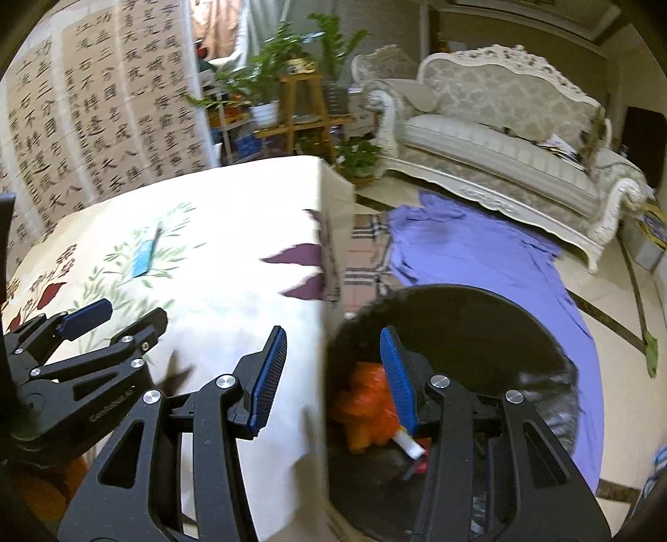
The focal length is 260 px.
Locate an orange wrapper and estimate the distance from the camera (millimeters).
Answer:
(367,400), 231 millimeters

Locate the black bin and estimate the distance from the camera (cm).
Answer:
[479,317], 26.0 cm

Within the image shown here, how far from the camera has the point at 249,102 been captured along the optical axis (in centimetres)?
115.7

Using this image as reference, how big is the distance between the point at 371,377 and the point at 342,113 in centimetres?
140.6

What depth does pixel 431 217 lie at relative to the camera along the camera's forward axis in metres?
1.323

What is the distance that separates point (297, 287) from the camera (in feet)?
0.607

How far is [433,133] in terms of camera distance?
4.103 ft

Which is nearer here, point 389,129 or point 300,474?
point 300,474

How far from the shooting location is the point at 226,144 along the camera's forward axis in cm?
128.6

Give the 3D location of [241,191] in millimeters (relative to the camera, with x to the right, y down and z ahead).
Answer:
(-121, -102, 311)

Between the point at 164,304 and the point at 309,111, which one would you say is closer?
the point at 164,304

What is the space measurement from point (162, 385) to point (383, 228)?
1.236 metres

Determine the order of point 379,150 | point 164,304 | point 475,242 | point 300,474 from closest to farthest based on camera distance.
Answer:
1. point 300,474
2. point 164,304
3. point 475,242
4. point 379,150

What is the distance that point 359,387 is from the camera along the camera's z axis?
241 millimetres

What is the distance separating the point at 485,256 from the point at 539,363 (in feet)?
3.331

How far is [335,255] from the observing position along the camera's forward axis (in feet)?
1.511

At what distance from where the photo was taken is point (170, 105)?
793 millimetres

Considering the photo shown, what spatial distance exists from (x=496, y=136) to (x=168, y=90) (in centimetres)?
166.7

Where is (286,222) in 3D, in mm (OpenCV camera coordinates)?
(-48, -47, 249)
